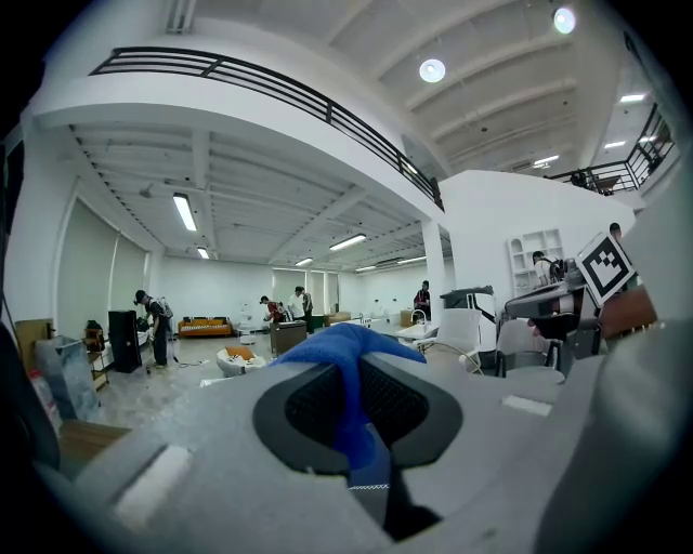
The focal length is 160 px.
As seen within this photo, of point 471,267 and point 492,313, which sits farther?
point 471,267

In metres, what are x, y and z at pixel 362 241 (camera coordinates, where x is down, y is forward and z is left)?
(-0.962, 4.722, -0.385)

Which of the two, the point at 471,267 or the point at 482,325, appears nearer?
the point at 482,325

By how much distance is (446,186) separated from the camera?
3.342 m

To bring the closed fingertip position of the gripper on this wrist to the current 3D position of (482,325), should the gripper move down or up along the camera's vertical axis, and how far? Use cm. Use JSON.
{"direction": "down", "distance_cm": 60.7}

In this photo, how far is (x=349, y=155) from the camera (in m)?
1.470

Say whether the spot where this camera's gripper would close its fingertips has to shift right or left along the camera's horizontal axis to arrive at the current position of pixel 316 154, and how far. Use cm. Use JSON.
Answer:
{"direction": "left", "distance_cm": 30.3}

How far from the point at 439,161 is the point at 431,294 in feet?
14.460

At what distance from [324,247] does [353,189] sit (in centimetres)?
281.4

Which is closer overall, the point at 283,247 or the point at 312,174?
the point at 312,174

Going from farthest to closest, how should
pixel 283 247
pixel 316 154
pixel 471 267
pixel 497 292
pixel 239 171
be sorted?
pixel 283 247 > pixel 471 267 > pixel 497 292 > pixel 239 171 > pixel 316 154

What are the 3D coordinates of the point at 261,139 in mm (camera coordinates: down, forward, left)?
(-1124, 1031, 722)

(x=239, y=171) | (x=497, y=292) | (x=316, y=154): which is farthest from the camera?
(x=497, y=292)

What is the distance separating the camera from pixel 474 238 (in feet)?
9.399

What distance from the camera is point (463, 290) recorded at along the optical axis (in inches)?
78.00

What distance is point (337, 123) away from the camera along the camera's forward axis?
170.6 cm

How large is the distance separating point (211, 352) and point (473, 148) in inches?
409.17

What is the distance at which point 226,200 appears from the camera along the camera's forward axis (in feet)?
6.954

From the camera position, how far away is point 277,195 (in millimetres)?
2231

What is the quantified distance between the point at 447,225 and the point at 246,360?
484.2cm

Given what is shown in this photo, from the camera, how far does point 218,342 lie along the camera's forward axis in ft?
12.473

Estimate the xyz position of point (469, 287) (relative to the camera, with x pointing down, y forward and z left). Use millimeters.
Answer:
(256, 2898, -2439)

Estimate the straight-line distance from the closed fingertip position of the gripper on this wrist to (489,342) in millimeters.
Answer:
2570

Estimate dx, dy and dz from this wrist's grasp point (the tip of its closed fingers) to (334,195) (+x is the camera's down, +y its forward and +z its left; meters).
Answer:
(-1.261, 2.235, 0.235)

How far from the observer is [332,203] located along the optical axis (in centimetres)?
255.2

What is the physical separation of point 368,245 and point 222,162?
155.50 inches

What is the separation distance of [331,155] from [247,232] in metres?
3.031
